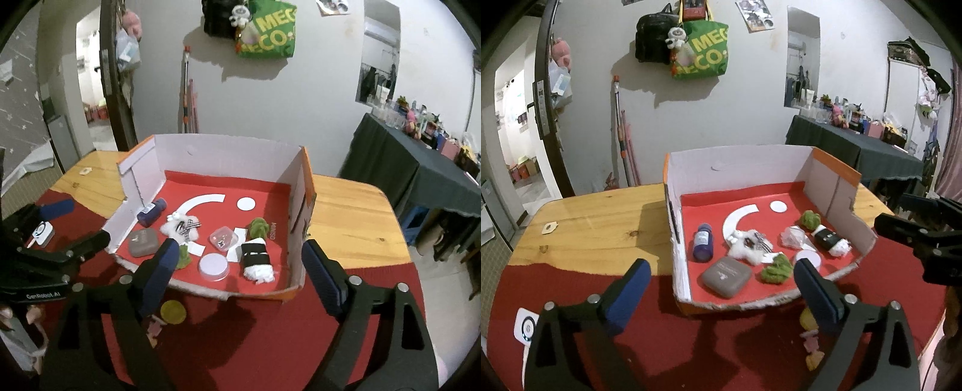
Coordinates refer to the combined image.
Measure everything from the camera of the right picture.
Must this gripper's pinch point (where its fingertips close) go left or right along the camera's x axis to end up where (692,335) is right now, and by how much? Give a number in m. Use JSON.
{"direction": "left", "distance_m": 0.031}

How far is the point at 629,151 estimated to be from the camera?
1.088 meters

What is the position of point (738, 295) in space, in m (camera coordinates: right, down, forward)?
(0.020, 0.100, 0.195)

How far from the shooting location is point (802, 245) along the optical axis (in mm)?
250

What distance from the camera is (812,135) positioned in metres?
1.016

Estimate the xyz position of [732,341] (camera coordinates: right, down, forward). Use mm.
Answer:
(12, 139, 158)

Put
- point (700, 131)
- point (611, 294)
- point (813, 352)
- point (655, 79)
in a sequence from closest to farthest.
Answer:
point (611, 294), point (813, 352), point (655, 79), point (700, 131)

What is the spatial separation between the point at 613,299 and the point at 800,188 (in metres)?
0.378

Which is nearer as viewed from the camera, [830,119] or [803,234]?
[803,234]

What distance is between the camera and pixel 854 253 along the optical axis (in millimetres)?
227

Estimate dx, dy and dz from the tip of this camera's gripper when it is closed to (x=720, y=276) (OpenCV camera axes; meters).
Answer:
(-0.002, 0.041, 0.063)

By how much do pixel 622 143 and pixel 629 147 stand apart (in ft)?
0.308

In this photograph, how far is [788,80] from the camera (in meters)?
1.032

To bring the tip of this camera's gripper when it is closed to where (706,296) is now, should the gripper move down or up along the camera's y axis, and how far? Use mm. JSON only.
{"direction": "down", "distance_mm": 66}

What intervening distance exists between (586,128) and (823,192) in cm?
140.3

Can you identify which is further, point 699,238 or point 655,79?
point 655,79

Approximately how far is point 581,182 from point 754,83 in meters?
1.493

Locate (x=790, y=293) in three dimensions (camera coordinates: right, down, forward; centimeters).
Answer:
(6.9, 8.5, 16.2)

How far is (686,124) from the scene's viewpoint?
3.604 ft

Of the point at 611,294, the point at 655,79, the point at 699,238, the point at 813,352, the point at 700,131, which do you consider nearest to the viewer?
the point at 611,294

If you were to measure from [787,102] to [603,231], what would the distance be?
1372 millimetres

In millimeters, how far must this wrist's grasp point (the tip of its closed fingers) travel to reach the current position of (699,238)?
112

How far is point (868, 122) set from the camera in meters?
0.976

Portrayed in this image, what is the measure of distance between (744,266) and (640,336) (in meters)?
0.150

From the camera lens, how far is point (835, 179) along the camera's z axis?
0.273 meters

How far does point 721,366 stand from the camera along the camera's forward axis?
0.443 ft

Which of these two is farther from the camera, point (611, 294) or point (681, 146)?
point (681, 146)
